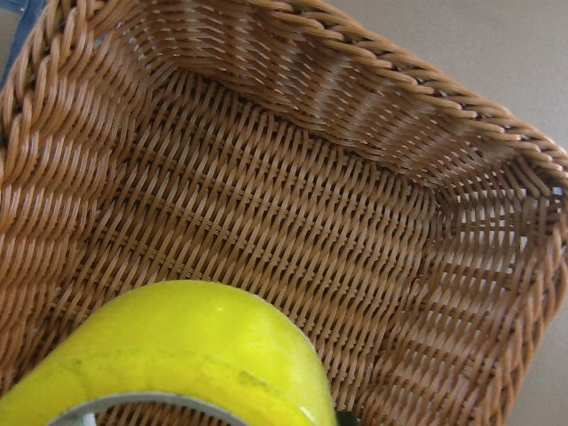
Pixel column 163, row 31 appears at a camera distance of 18.6cm.
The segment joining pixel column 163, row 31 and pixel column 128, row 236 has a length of 10.1cm.
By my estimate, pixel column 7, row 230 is 16.2cm from the camera.
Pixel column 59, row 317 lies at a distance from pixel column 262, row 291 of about 10.2cm.
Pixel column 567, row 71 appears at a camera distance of 27.0cm.
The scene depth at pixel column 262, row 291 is 22.3cm.
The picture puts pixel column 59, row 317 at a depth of 20.4cm.
